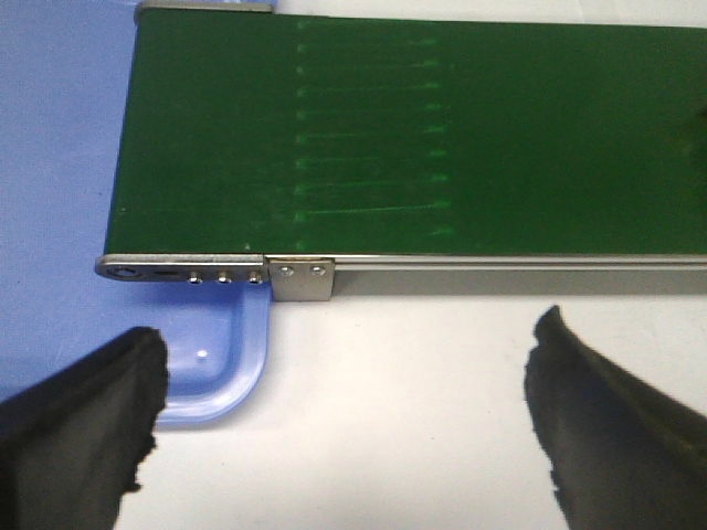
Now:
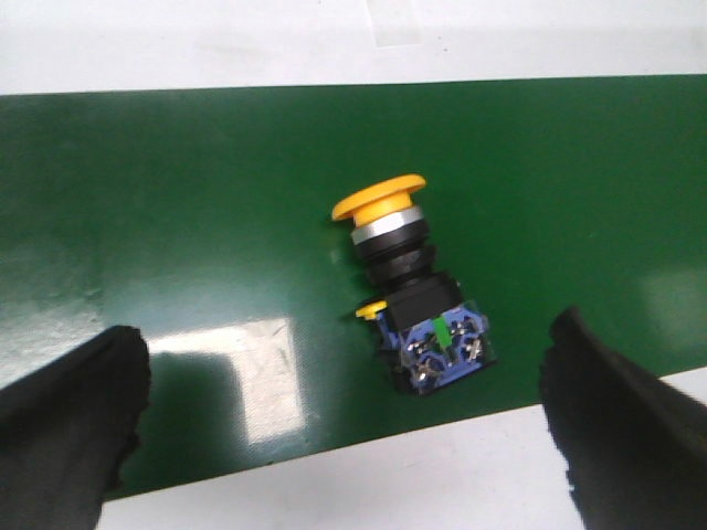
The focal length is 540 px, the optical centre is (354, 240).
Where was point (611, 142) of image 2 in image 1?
out of view
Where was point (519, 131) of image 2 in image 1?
out of view
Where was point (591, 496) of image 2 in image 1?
on the gripper
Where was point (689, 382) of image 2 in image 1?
out of view
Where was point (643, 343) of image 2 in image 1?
out of view
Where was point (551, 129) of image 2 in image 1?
out of view
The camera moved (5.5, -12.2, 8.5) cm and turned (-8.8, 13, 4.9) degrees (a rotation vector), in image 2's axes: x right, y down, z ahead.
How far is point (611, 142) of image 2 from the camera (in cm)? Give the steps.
In image 1: out of view, so can't triangulate
Depth: about 27.7 cm
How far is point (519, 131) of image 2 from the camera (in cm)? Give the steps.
In image 1: out of view, so can't triangulate
Depth: about 26.5 cm
